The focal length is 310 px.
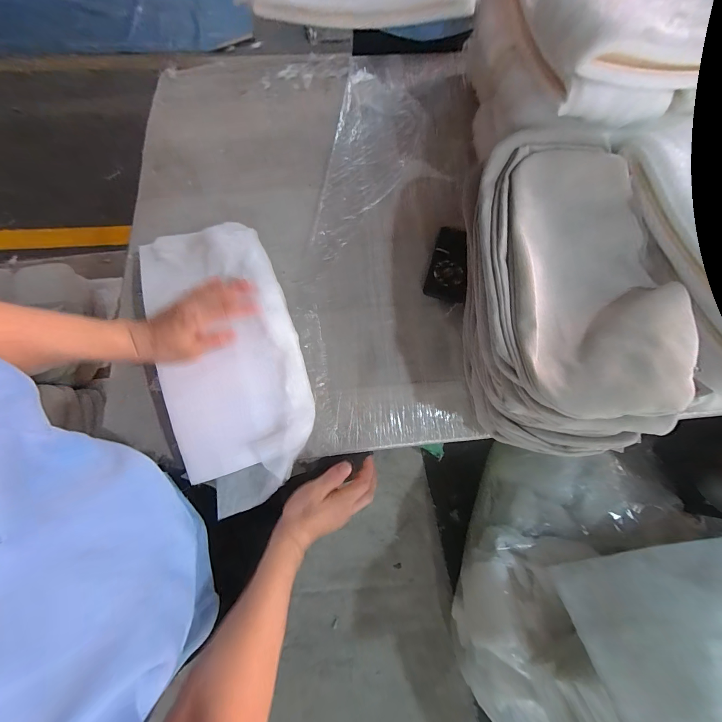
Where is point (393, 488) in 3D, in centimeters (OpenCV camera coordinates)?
(12.6, 48.8, 120.7)

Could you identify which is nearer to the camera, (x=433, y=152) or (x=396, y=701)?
(x=433, y=152)

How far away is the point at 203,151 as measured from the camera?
72.0 cm

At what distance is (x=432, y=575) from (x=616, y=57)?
1375mm

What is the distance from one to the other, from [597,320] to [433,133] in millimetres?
570

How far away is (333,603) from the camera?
1098mm

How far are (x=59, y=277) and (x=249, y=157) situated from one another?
3.402 feet

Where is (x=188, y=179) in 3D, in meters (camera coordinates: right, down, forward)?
(-0.380, -0.401, 0.693)

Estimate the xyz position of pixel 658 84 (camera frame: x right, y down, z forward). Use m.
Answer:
(0.455, -0.423, 0.480)

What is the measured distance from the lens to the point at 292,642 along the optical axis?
1042mm

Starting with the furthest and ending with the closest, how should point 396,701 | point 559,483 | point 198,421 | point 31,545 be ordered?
point 396,701 → point 559,483 → point 198,421 → point 31,545

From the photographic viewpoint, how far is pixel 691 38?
443 millimetres

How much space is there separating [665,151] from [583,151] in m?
0.12

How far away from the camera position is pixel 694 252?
1.649ft

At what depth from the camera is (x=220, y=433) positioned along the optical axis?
0.49 metres

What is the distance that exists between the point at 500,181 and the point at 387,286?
0.830ft

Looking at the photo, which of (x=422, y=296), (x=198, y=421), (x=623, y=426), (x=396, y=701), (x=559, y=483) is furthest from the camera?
(x=396, y=701)

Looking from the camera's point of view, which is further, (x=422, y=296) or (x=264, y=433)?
(x=422, y=296)

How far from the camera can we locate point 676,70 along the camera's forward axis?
46.9 centimetres

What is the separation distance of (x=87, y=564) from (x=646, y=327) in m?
0.64

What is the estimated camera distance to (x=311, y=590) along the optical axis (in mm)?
1098

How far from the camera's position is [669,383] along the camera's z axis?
38.4cm

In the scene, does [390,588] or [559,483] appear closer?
[559,483]
